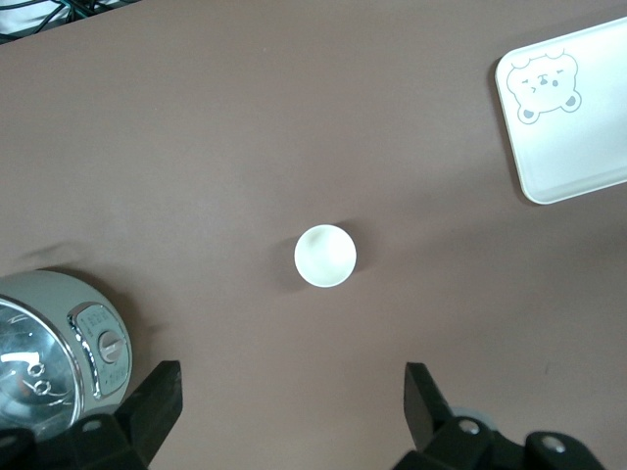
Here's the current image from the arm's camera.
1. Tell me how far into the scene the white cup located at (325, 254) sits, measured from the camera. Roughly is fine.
It's about 53 centimeters away.
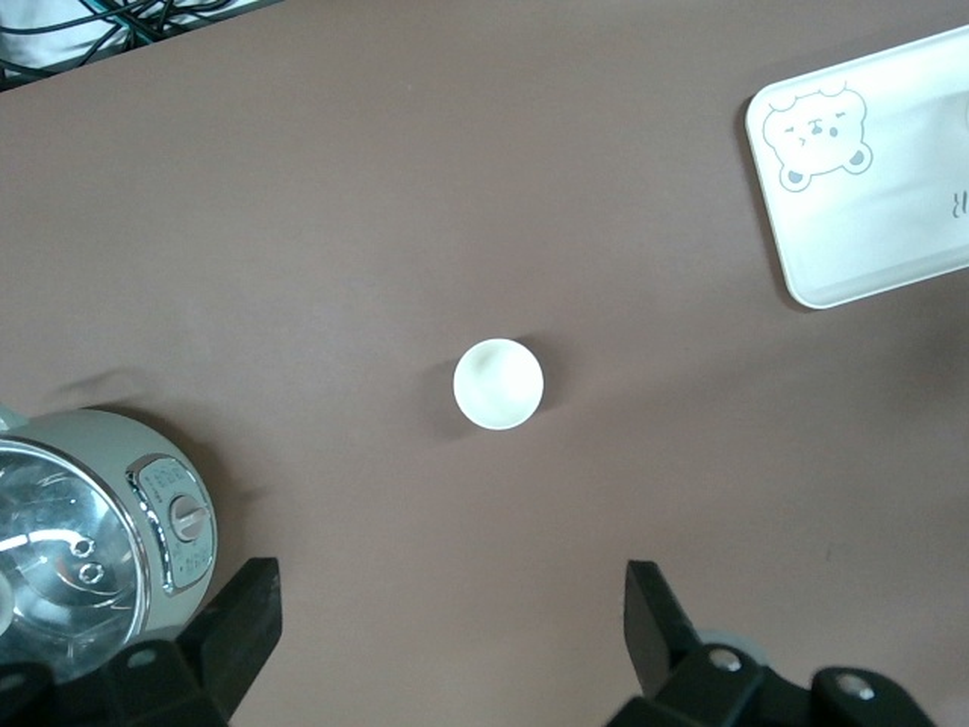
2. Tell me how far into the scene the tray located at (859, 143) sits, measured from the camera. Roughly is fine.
It's about 57 centimeters away.
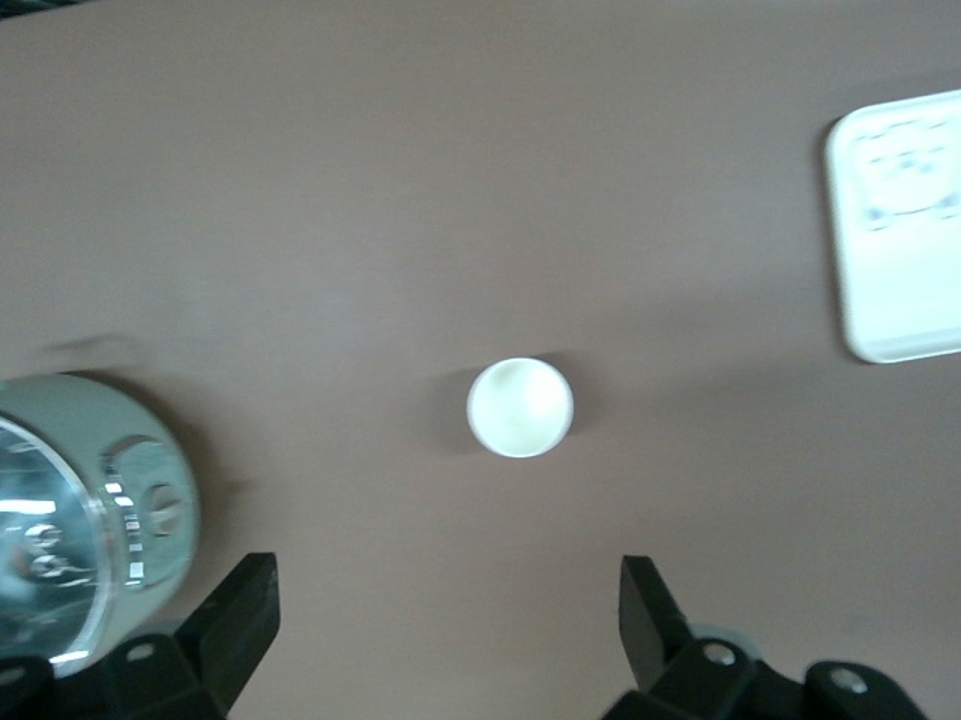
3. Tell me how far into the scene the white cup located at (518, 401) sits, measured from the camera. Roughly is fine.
It's about 51 centimeters away.
